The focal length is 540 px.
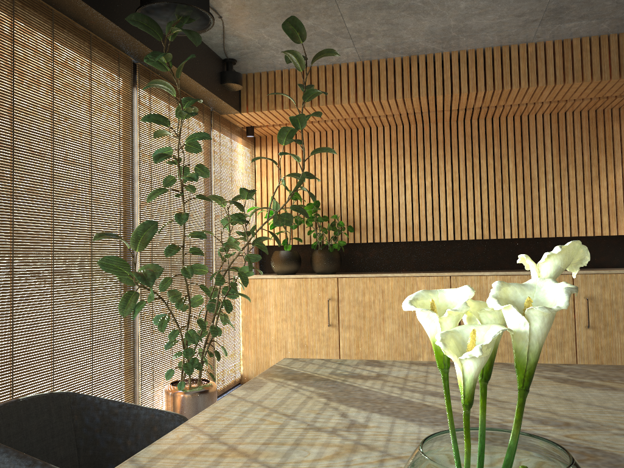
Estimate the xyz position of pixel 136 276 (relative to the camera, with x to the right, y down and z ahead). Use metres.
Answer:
(-1.17, 0.28, 3.60)

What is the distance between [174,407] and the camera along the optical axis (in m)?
4.34

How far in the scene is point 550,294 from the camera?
30.5 inches

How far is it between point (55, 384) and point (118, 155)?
1814 mm

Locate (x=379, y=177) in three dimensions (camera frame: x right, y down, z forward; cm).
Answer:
(86, -72, 686)

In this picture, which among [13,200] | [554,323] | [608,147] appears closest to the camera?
[13,200]

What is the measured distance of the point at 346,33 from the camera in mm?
4918

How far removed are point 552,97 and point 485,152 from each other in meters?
1.02

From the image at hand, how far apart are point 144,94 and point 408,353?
12.3 feet

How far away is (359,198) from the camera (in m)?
6.91

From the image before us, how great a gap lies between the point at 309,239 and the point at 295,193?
0.70 m

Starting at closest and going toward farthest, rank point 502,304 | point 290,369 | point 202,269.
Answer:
point 502,304 → point 290,369 → point 202,269

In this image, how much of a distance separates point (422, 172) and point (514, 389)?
4661mm

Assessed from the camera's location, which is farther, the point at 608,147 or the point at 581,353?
the point at 608,147

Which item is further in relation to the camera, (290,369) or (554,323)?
(554,323)

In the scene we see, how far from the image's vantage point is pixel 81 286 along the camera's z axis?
359 cm

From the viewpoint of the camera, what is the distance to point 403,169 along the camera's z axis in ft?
21.6

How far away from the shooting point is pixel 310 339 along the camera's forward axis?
616 cm

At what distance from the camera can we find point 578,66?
16.8ft

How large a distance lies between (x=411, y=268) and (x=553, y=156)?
209 cm

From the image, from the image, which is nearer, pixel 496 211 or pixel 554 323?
pixel 554 323

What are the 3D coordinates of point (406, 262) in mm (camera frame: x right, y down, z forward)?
(1182, 361, 6740)

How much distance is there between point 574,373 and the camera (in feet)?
7.76
